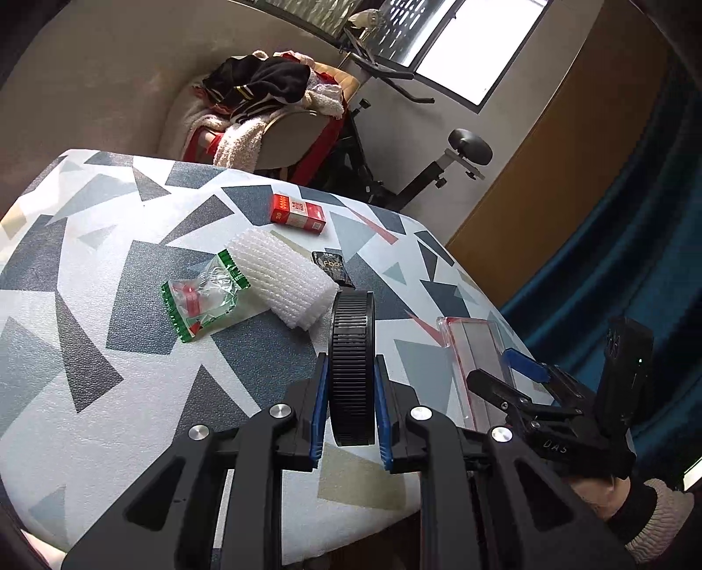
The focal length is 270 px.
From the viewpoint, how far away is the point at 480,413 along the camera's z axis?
189 millimetres

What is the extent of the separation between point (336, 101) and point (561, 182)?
0.764 m

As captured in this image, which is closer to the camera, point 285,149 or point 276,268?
point 276,268

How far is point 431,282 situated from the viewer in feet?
1.631

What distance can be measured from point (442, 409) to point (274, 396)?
0.194 metres

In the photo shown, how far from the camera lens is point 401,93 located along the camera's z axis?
1108mm

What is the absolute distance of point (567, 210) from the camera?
56.9 cm

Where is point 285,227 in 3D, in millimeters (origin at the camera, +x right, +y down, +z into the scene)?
(-98, -100, 404)

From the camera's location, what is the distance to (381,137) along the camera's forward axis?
1.298m

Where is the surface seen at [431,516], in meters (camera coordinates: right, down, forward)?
(0.017, 0.047, 0.039)

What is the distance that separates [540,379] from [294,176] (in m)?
1.054

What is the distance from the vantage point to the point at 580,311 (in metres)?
0.497

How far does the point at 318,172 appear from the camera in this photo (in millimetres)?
1162

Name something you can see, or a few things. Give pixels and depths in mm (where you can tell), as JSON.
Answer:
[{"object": "black lid", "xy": [351, 364], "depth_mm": 105}, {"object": "table", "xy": [110, 386]}]

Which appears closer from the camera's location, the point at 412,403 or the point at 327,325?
the point at 412,403

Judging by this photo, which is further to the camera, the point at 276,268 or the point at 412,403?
the point at 276,268

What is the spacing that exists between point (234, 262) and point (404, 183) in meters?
1.272

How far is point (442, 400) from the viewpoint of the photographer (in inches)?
11.66
